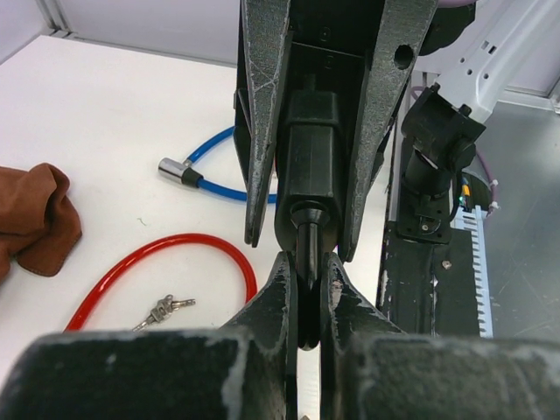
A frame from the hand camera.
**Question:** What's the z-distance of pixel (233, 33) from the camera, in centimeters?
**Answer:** 74.7 centimeters

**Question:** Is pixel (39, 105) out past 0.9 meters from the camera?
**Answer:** no

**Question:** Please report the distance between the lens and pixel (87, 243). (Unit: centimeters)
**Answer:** 48.3 centimeters

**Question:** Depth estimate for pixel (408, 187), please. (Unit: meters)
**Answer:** 0.514 meters

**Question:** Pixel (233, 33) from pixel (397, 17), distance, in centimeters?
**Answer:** 68.2 centimeters

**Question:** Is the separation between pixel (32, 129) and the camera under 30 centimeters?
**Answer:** no

